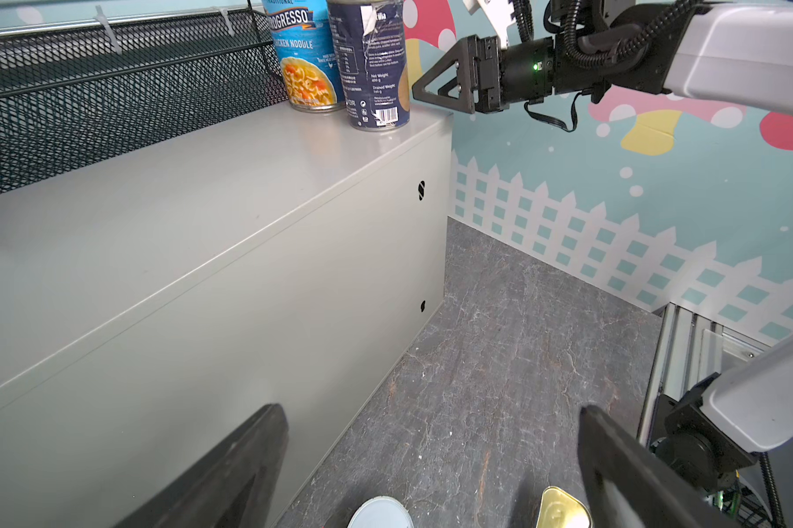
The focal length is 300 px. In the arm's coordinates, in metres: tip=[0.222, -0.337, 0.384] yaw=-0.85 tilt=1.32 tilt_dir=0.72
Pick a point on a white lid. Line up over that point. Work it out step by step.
White lid: at (380, 512)
Where the gripper would land: below the picture
Offset right in the picture ≈ -0.050 m
Offset up in the picture ≈ 0.035 m
Picture right, in the arm's axes = (cos(yaw), sin(yaw)) = (cos(-0.85), sin(-0.85)) = (0.660, -0.751)
Picture up, in the arm's axes = (-sin(yaw), cos(yaw)) = (0.751, 0.660)
Move = offset right × picture right + offset up × picture up = -0.050 × (0.660, -0.751) + 0.035 × (0.751, 0.660) = (-0.007, 0.061) m
New position = tip + move = (0.222, -0.337) + (-0.007, 0.061) = (0.215, -0.276) m
Length of the move = √((-0.007)² + 0.061²) = 0.061 m
Lined up before moving (within 0.02 m)? 0.061 ≥ 0.02, so no
